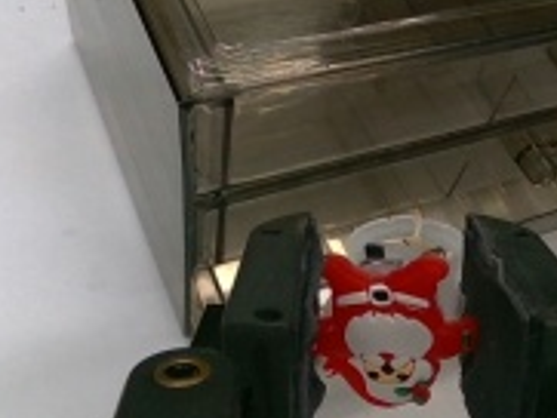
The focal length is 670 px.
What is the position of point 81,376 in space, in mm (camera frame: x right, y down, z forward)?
(-57, 49, 196)

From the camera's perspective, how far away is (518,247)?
0.093m

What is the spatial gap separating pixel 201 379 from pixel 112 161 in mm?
178

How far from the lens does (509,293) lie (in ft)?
0.271

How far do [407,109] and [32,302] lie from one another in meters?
0.128

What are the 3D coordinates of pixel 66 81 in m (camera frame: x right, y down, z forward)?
(-0.077, -0.046, 0.258)

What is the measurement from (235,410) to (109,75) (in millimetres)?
153

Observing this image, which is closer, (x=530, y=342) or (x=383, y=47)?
(x=530, y=342)

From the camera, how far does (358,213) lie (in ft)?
0.598

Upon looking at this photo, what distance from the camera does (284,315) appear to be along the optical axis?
3.13 inches

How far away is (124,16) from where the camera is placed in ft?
0.484

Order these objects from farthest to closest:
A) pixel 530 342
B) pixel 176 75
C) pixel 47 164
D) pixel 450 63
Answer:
1. pixel 47 164
2. pixel 450 63
3. pixel 176 75
4. pixel 530 342

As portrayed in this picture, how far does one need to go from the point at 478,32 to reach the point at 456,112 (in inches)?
0.88

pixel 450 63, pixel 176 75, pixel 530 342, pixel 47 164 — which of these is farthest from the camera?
pixel 47 164

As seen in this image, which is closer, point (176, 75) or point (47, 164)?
point (176, 75)

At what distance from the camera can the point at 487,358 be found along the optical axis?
0.089 meters

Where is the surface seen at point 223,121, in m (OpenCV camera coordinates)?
(-0.010, -0.016, 0.129)

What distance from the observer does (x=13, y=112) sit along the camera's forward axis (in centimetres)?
24.7

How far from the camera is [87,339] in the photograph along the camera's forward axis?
0.203m

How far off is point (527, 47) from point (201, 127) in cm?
7.7

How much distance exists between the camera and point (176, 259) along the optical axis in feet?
0.574
